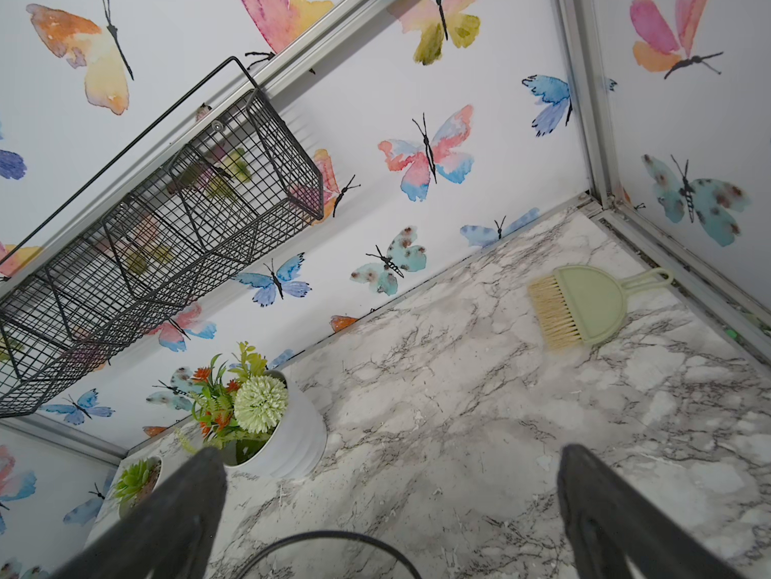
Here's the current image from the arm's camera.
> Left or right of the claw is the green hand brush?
right
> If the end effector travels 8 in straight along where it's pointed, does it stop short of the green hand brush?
yes
